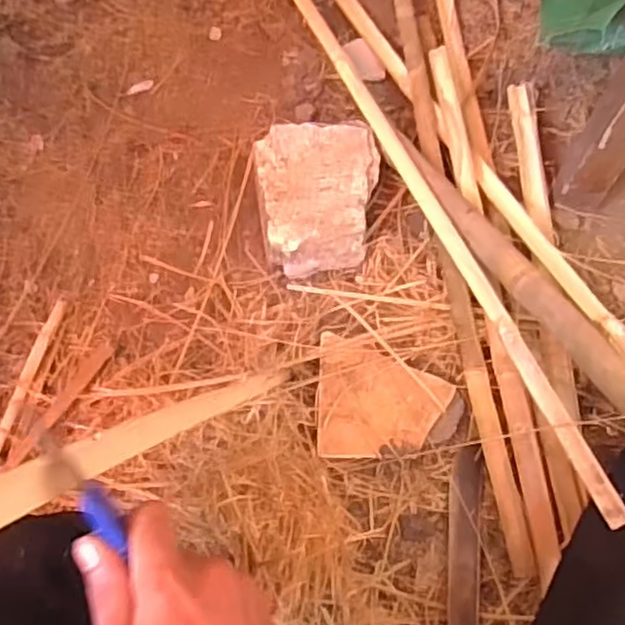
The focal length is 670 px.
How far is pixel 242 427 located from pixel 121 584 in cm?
47.4

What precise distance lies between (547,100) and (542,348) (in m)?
0.410

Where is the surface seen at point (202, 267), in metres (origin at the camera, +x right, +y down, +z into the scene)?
(-0.146, -0.060, 0.897)

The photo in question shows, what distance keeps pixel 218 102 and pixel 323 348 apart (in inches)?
18.41

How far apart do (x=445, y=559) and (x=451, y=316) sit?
28.6 cm

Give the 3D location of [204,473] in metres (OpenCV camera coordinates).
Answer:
(-0.123, 0.184, 0.755)

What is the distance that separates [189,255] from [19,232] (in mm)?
253

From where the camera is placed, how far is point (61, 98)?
1.085 meters

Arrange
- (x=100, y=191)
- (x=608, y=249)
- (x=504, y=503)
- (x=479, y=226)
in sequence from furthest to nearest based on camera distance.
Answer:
(x=100, y=191)
(x=608, y=249)
(x=479, y=226)
(x=504, y=503)

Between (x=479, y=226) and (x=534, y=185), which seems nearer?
(x=479, y=226)

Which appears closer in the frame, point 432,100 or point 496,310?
point 496,310

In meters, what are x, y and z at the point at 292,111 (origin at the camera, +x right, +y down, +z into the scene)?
(-0.030, -0.307, 1.044)

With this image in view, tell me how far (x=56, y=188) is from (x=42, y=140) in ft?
0.312

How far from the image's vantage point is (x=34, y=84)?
1096 mm

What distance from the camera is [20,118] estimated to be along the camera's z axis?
105.6 centimetres

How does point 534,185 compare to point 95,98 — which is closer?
point 534,185

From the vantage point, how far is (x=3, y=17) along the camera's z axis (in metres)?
1.123

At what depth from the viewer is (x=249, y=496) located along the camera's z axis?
2.281ft

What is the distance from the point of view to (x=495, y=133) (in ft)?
3.282

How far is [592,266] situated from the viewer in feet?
2.845

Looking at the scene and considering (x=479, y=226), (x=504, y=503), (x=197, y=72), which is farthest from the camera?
(x=197, y=72)

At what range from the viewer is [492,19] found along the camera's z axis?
1083 mm

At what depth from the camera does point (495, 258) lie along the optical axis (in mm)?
779
